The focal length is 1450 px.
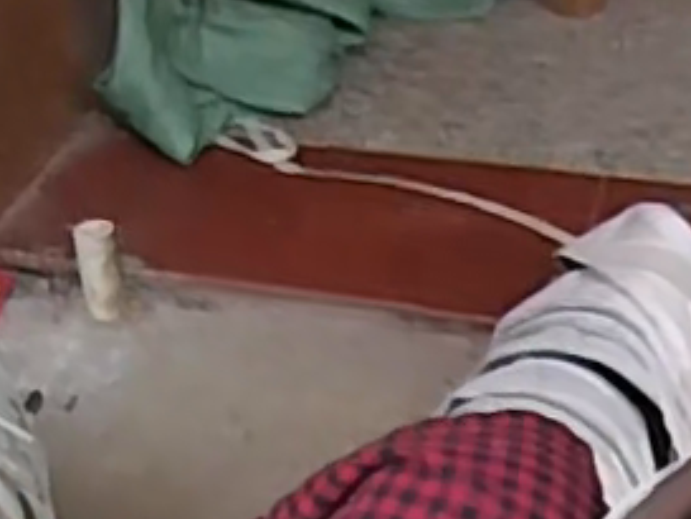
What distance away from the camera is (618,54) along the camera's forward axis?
136.3cm

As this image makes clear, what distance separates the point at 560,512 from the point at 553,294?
50.5cm

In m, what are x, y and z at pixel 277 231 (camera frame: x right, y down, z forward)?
(-0.056, -0.023, 1.183)

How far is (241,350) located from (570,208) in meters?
0.290

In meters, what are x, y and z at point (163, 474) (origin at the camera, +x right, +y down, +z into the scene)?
(-0.135, 0.159, 1.062)

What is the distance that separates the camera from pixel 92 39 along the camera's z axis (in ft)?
4.146

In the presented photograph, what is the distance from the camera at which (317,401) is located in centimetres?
108.5

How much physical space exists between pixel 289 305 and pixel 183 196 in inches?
6.32

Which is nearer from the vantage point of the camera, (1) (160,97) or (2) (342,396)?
(2) (342,396)

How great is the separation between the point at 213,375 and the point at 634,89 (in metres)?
0.475

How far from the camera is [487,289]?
1100 mm

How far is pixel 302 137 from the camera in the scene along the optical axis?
128.5 centimetres

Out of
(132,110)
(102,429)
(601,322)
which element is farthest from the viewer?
(132,110)

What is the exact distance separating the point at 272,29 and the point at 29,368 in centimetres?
41.5

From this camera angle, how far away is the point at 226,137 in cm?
127.7

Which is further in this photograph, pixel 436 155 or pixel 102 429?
pixel 436 155

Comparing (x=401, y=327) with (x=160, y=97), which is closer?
(x=401, y=327)

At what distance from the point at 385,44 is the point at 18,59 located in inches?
15.38

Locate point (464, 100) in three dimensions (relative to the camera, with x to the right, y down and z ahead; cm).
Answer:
(10.6, -14.3, 132.2)

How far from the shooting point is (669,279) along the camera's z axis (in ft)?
2.966

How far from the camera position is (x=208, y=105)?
50.99 inches

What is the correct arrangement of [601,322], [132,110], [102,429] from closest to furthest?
[601,322], [102,429], [132,110]

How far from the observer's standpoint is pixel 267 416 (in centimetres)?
108.5
